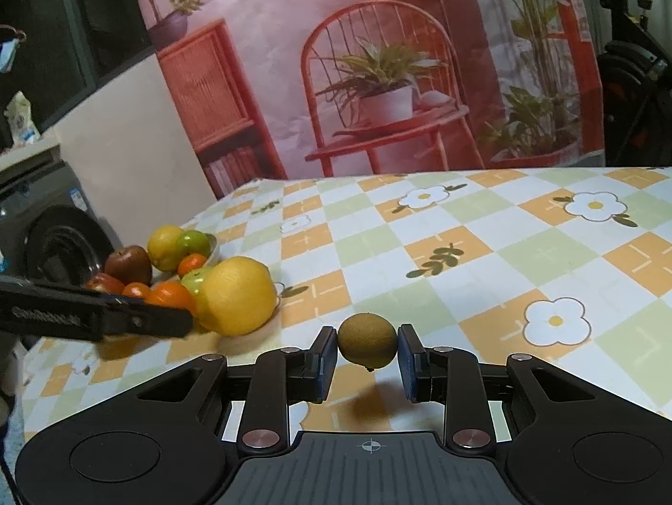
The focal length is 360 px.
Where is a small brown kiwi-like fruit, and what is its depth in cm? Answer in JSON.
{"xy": [365, 335], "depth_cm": 13.7}
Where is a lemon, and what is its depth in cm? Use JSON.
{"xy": [238, 294], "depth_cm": 23.5}
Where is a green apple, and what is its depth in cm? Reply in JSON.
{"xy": [192, 242], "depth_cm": 37.2}
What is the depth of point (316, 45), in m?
0.78
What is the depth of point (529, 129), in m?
0.96
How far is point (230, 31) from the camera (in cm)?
72.7
